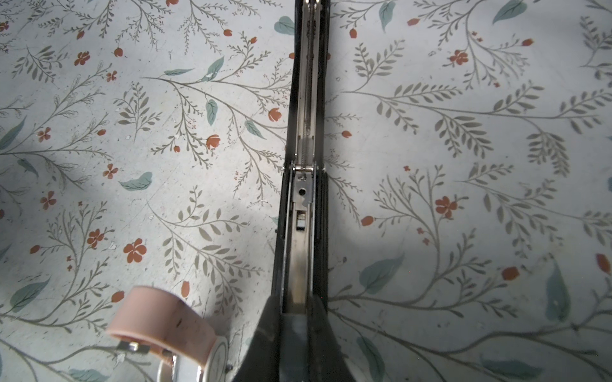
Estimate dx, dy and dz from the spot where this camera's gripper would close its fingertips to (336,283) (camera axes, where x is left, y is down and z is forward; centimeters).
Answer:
(-2.7, 0.7, 4.0)

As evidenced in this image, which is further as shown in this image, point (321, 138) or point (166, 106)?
point (166, 106)

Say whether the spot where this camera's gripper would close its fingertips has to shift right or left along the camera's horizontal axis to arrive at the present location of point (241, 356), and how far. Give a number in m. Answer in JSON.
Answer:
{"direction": "left", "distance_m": 0.031}

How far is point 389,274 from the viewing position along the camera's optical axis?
13.3 centimetres

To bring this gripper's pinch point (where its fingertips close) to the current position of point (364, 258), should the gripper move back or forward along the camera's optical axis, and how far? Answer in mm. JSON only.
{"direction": "forward", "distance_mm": 42}

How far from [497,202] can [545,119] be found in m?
0.068

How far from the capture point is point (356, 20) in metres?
0.186

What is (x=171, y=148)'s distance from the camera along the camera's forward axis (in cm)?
17.5

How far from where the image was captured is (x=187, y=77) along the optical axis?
0.631ft

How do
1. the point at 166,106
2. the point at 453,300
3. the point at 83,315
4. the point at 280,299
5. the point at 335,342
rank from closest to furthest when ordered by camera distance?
1. the point at 335,342
2. the point at 280,299
3. the point at 453,300
4. the point at 83,315
5. the point at 166,106

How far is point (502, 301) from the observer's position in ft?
0.404

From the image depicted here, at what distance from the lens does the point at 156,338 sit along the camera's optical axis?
77mm

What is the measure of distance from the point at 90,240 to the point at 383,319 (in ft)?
0.698

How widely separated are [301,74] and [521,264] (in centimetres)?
17.4

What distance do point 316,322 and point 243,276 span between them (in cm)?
7.9

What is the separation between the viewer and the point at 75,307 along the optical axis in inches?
5.90

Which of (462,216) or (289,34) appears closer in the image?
(462,216)

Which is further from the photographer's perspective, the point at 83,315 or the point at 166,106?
the point at 166,106

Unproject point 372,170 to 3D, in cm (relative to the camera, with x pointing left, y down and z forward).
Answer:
(-5.5, -1.0, 15.1)

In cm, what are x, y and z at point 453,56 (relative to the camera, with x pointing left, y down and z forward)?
(-12.5, -9.5, 16.8)

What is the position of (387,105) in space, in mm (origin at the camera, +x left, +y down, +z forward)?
(-70, -57, 163)

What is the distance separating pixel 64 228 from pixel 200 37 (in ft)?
0.621

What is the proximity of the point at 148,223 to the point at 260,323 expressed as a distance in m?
0.129

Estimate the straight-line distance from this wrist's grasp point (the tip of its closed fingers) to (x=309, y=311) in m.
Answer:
0.008

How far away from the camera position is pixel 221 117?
0.581 feet

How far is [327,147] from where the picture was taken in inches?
6.25

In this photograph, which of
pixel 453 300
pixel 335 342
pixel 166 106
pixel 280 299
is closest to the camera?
pixel 335 342
